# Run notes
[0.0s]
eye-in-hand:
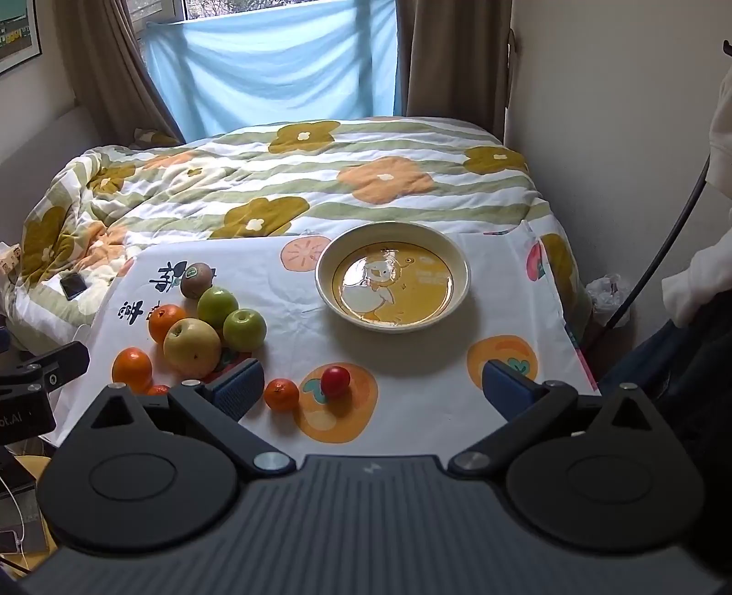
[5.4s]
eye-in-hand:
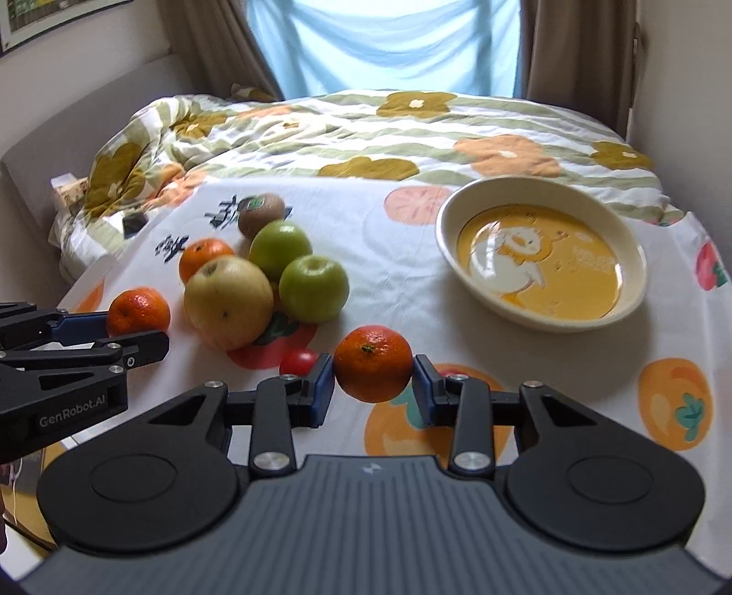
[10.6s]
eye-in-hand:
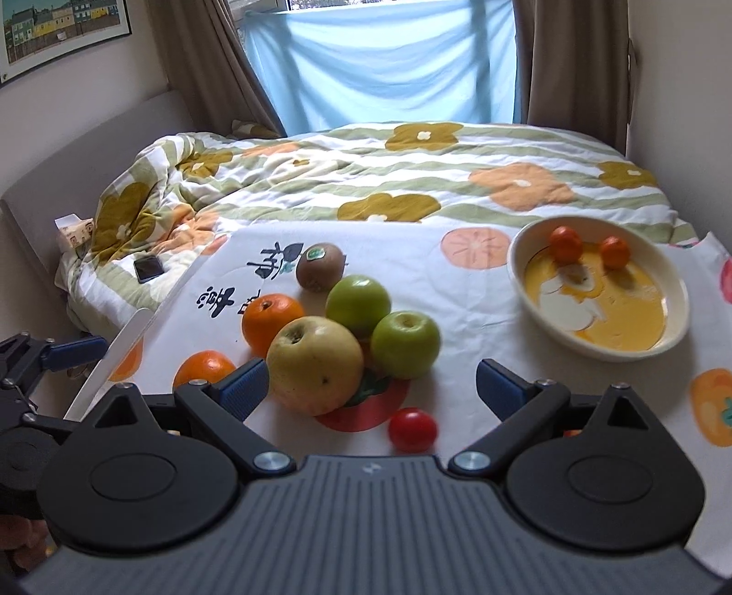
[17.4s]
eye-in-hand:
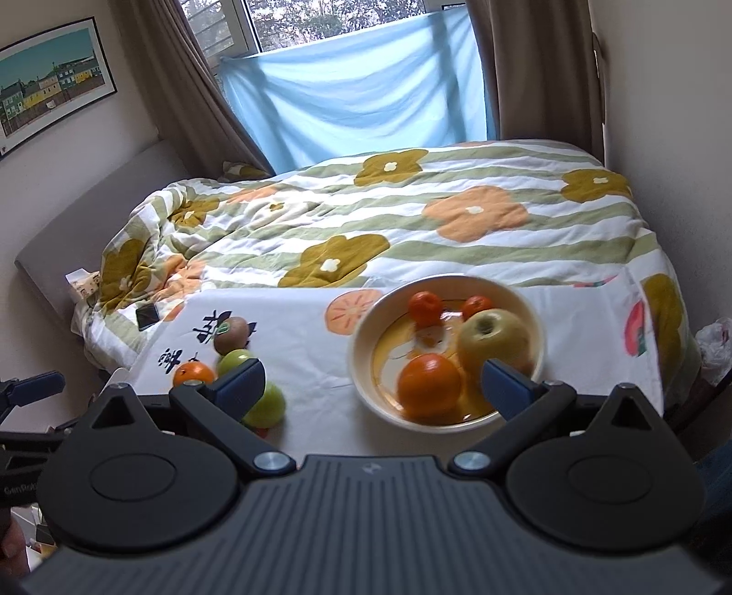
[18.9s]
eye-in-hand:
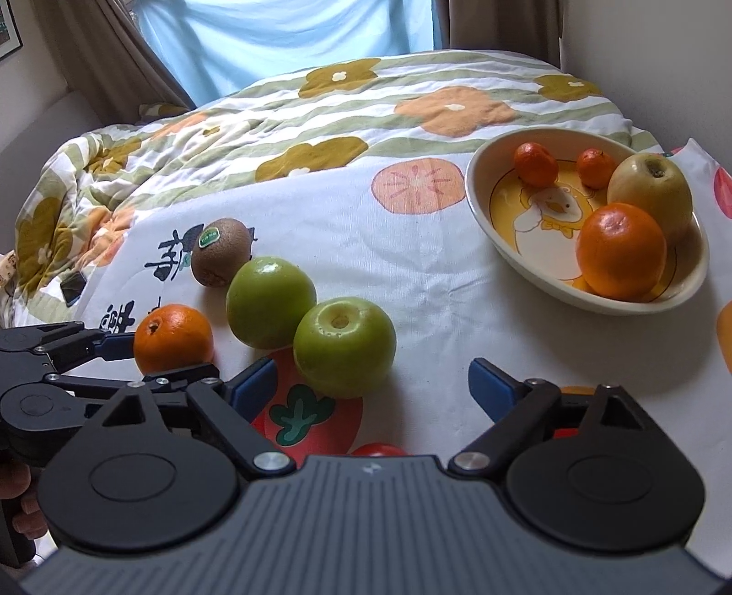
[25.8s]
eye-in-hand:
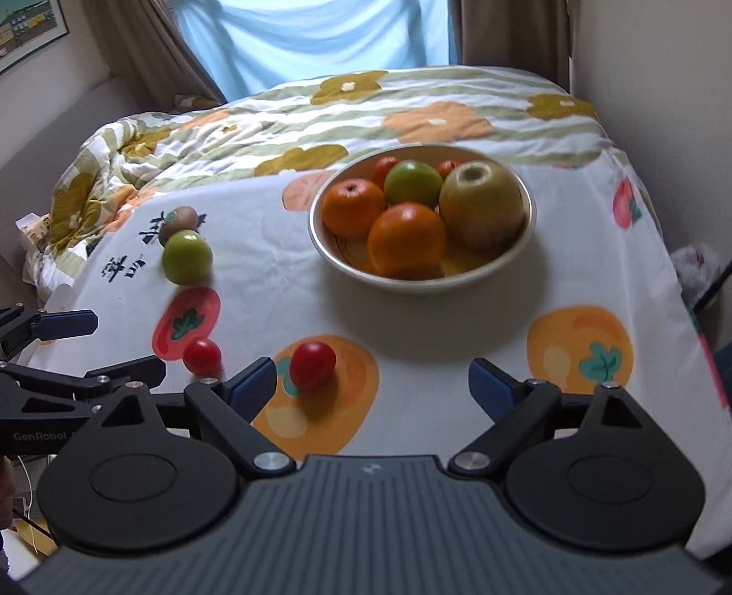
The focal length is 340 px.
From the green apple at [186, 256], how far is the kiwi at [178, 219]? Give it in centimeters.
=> 8.7 centimetres
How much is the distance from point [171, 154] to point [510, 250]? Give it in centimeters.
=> 121.6 centimetres
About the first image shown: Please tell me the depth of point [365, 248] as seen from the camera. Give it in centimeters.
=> 50.2 centimetres
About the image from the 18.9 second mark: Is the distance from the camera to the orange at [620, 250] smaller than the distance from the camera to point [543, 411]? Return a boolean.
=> false
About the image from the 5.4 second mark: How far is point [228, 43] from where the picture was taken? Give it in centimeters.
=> 130.0 centimetres
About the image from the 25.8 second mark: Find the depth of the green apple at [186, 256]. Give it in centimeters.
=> 29.0 centimetres
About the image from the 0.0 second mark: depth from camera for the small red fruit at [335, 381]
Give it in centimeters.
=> 34.3 centimetres
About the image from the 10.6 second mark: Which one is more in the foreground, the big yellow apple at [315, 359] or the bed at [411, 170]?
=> the big yellow apple
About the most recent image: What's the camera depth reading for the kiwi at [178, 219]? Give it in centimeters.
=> 34.5 centimetres
